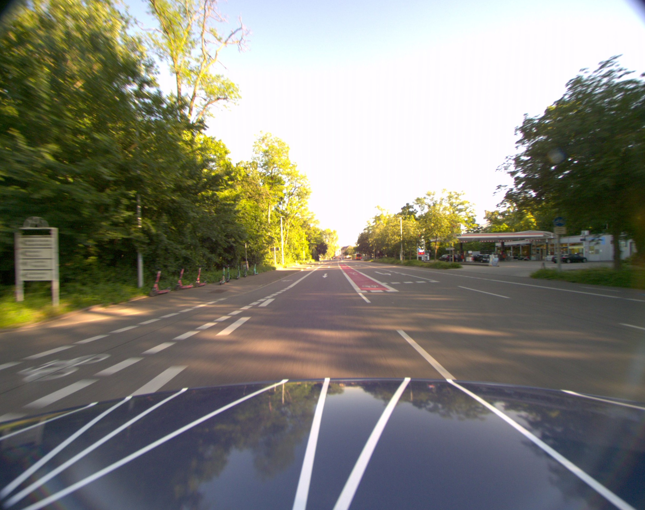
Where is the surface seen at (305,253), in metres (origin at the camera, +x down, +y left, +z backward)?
(-0.37, 4.68, -64.70)

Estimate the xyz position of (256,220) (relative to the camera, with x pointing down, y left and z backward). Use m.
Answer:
(-3.58, 6.95, -25.16)

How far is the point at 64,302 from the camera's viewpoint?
7736 millimetres

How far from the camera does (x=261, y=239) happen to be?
2561cm

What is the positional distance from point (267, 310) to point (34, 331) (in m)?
5.85

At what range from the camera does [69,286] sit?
9.02 meters

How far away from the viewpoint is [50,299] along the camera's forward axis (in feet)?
26.3

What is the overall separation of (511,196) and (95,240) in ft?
59.1

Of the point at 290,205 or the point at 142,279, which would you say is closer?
the point at 142,279

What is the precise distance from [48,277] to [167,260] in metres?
5.13

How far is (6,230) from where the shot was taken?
7443 mm

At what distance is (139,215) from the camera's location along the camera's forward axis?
10921 mm

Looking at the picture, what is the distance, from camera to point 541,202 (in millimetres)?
13039

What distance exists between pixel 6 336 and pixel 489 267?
104 feet

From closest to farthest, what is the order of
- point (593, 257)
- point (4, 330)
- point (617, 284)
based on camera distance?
point (4, 330)
point (617, 284)
point (593, 257)

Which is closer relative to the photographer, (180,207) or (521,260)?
(180,207)

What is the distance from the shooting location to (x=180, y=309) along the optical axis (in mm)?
8637

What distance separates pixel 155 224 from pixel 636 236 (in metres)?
30.8

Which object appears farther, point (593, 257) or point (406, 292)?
point (593, 257)

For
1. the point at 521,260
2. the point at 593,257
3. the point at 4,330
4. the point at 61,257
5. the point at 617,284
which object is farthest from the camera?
the point at 521,260

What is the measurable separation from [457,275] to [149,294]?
1914cm

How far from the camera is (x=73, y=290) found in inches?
336

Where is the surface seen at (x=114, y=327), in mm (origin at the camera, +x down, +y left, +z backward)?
(1951, 5589, -6477)
